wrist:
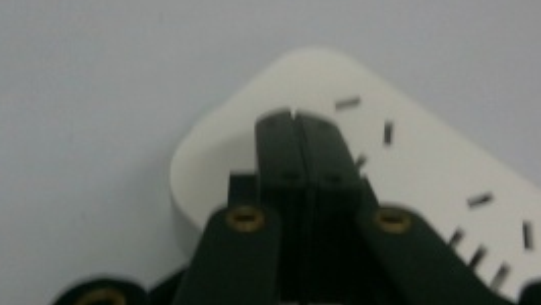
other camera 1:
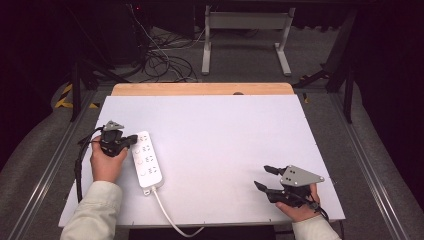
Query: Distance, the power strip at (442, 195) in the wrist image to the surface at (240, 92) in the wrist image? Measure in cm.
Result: 5.9 centimeters.
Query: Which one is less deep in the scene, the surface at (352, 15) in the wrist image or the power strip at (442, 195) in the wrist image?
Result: The power strip at (442, 195) in the wrist image.
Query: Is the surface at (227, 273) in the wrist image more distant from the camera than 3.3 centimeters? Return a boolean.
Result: True
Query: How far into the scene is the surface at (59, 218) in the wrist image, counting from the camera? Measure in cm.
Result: 12.9 centimeters.
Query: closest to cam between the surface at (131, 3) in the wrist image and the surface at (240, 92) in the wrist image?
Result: The surface at (240, 92) in the wrist image.
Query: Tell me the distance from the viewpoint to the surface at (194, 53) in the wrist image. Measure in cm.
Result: 16.7 centimeters.
